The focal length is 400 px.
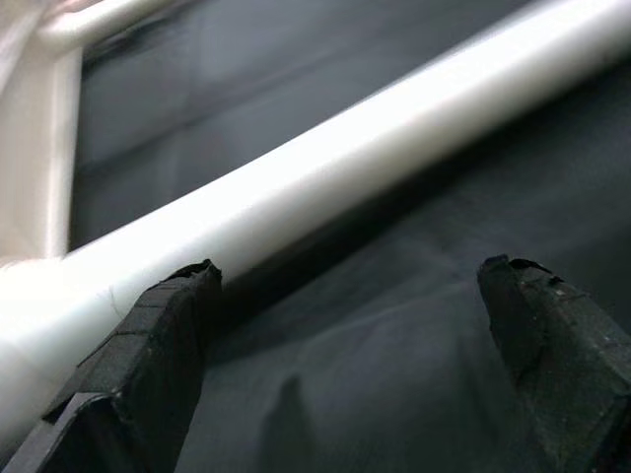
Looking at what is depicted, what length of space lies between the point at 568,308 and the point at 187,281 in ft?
0.246

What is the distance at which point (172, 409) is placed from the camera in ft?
0.242

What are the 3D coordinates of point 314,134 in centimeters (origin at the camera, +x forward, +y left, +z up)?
(14.6, 0.1, 3.6)

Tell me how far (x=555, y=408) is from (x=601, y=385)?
0.50 inches

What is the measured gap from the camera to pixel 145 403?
0.213ft

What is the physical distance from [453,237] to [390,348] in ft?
0.150

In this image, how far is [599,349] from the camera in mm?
64

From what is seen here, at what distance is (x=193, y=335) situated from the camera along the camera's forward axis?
8.6 centimetres

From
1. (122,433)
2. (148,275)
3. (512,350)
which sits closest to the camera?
(122,433)

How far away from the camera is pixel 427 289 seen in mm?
140

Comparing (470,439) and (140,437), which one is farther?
(470,439)

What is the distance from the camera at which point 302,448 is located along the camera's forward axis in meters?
0.122

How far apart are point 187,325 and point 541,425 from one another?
70 millimetres

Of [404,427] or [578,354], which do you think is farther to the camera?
[404,427]

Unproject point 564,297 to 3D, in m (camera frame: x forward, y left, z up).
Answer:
(0.076, -0.047, -0.012)

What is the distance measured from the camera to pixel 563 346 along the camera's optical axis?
7.1 cm

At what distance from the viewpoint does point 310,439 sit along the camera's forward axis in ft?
0.403
